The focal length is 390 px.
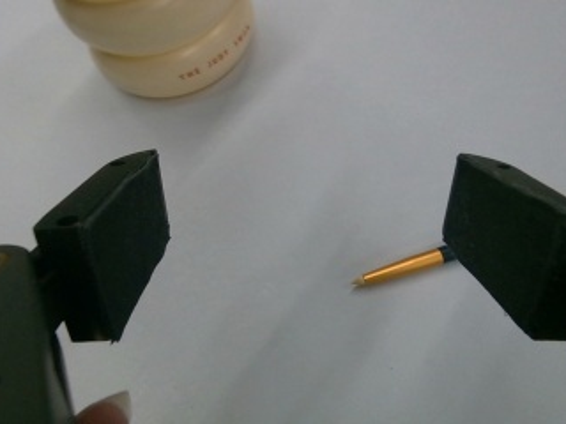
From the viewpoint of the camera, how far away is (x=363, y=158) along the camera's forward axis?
20.0 cm

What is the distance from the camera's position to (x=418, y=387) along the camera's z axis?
5.97 inches

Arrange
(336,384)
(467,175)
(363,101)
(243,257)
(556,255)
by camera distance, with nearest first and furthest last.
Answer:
(556,255), (467,175), (336,384), (243,257), (363,101)

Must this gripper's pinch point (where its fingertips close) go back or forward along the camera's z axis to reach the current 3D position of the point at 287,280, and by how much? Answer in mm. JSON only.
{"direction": "forward", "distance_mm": 70}

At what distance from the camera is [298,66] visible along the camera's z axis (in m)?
0.233

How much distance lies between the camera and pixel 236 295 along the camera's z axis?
0.583ft

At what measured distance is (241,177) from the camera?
0.673 ft

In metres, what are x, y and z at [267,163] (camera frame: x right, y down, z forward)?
(-0.008, -0.026, 0.207)

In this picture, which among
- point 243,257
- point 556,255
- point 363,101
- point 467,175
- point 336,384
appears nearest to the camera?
point 556,255

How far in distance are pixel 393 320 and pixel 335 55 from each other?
15.8 cm

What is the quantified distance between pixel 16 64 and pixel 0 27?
48mm

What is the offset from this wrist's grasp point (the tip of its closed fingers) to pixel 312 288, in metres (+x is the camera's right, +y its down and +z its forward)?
(0.008, 0.040, 0.067)

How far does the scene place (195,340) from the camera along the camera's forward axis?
171mm

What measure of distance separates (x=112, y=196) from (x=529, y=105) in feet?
0.691

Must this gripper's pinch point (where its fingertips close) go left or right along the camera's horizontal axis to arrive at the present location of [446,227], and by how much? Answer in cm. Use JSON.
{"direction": "right", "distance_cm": 4.1}

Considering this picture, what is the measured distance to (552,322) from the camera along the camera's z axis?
77 mm

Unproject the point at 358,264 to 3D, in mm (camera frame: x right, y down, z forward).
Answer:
(35, 24, 177)

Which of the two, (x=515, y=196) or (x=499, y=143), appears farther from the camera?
(x=499, y=143)

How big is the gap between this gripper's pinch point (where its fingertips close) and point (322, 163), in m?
0.098

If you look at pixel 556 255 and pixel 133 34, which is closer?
pixel 556 255

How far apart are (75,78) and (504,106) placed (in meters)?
0.265

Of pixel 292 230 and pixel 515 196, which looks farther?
pixel 292 230

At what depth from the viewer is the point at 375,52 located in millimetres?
229

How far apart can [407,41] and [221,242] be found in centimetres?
16.2

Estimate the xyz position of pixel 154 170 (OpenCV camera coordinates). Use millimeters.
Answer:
(-34, -11, 101)

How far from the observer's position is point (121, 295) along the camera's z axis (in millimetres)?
82
